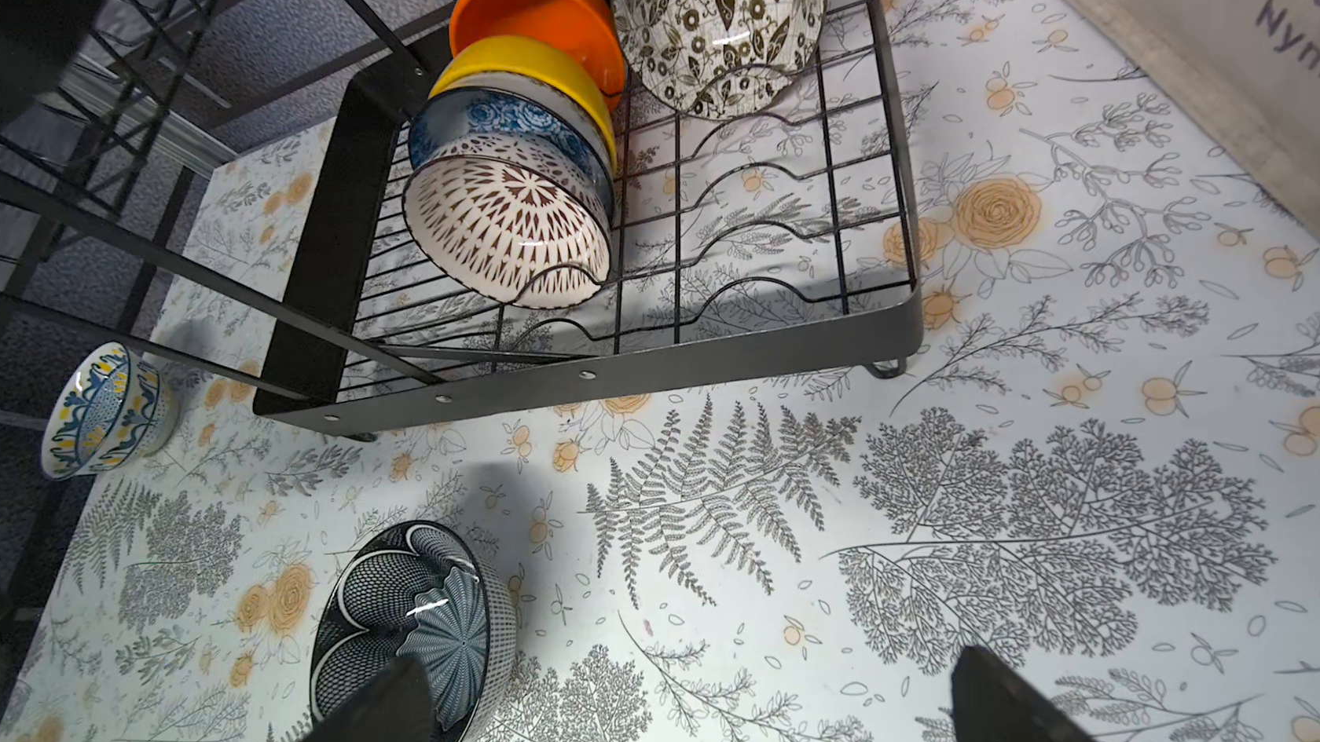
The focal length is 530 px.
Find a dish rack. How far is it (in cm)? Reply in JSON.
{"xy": [659, 378], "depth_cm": 26.4}
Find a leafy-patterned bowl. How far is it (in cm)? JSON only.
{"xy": [721, 10], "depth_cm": 32.8}
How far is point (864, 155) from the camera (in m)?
0.302
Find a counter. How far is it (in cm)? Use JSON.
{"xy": [1069, 269], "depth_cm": 24.6}
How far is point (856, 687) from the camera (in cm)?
22.7
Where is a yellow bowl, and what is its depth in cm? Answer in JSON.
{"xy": [538, 62], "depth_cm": 28.9}
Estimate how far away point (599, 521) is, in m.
0.300
